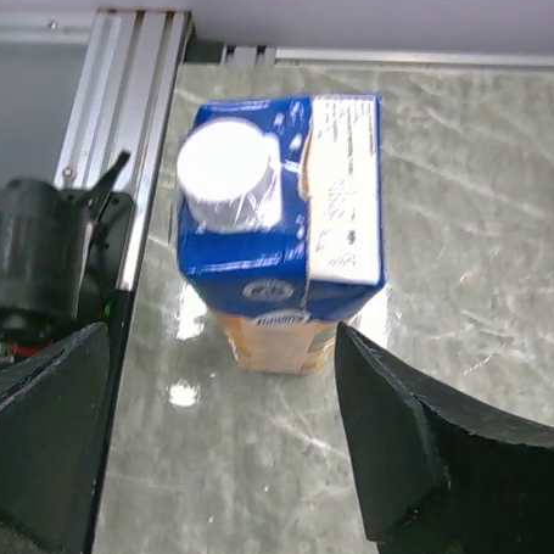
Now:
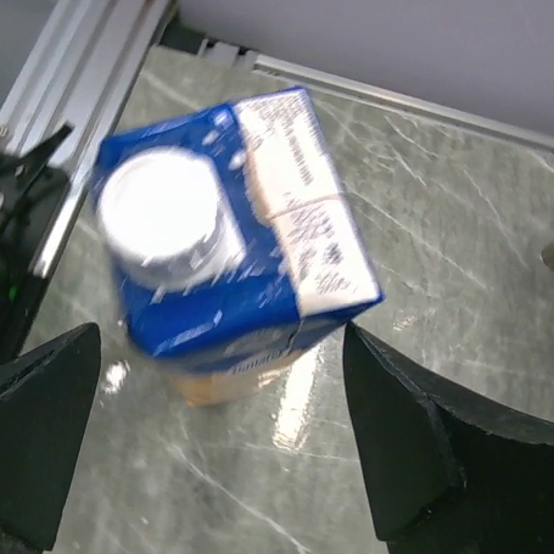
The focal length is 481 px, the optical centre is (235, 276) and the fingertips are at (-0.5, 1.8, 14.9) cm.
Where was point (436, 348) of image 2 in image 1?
[507, 284]
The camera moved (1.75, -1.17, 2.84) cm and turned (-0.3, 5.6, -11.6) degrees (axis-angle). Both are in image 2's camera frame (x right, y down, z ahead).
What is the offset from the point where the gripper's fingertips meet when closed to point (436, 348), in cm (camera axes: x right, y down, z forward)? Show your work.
Same point in image 1: (507, 284)
Lens distortion: small
Without the rotation = (507, 284) rotated by (0.3, -5.6, 11.6) degrees = (442, 328)
Parallax in y = 328 − 348 = -20 px
Pixels from centre = 328 − 276 = 52 px
Depth = (focal length × move down − pixels from centre × move ahead) / parallax = (481 × (-1.17) − 52 × 2.84) / (-20) = (-562.77 − 147.68) / (-20) = -710.45 / (-20) = 35.5 cm
Right of the camera = (x − centre x) × depth / focal length = (436 − 235) × 35.5 / 481 = 14.8 cm
Down from the camera = (y − centre y) × depth / focal length = (348 − 276) × 35.5 / 481 = 5.3 cm
Offset = (right, down, depth) − fingertips = (14.8, 5.3, 35.5) − (-0.5, 1.8, 14.9) = (15.3, 3.5, 20.6) cm
Between the fingers? no
